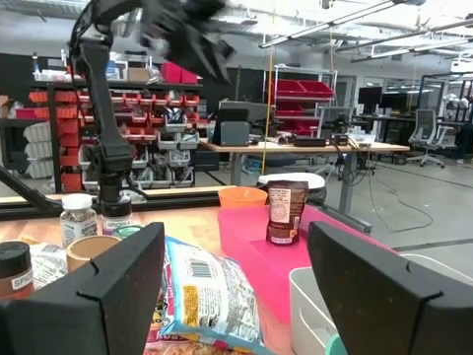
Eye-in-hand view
alignment move for the spice jar at x=4, y=257?
Options: left: 21 cm, down: 13 cm | left: 21 cm, up: 13 cm | right: 21 cm, up: 13 cm | right: 21 cm, down: 13 cm
=> left: 21 cm, down: 13 cm
I need the approach-axis distance from the fingertips to the spice jar at x=4, y=257.
Options: 66 cm | 17 cm | 42 cm | 27 cm
=> 17 cm
